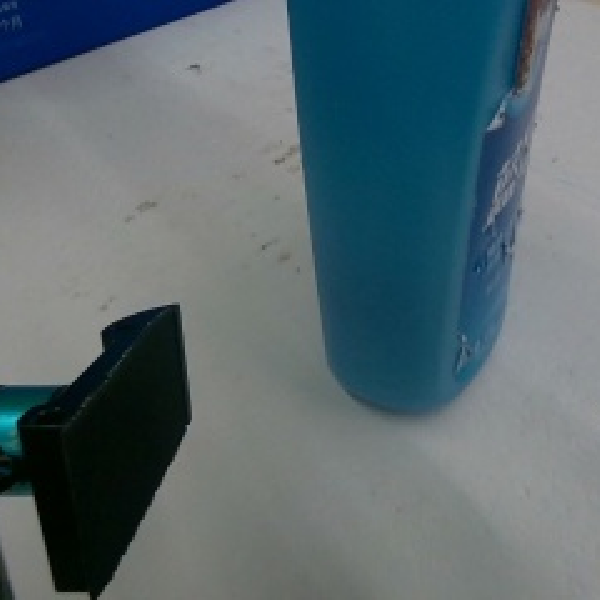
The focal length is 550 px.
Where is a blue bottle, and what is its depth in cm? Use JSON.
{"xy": [418, 68], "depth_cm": 9.0}
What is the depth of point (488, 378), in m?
0.171
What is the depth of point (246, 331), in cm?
19.0
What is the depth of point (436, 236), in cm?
11.2
